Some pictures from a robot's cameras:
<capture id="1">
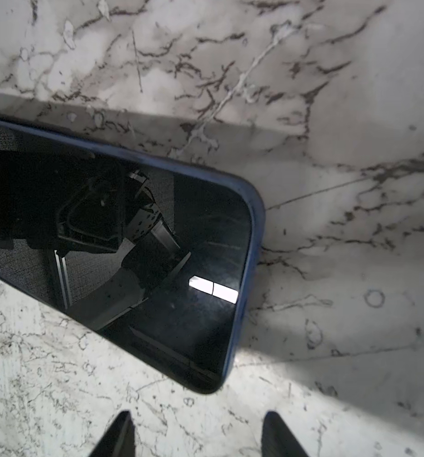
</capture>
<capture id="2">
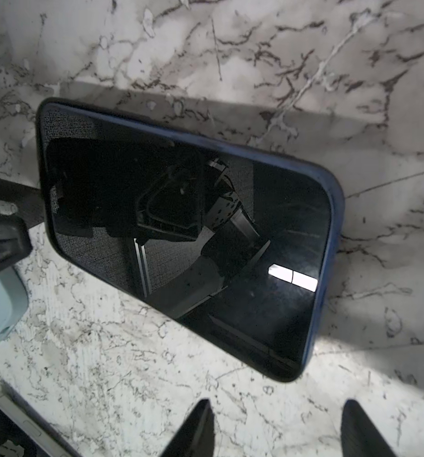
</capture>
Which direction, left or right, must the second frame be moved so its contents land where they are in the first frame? left
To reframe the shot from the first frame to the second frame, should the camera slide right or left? left
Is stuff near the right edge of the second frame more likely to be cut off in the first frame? no
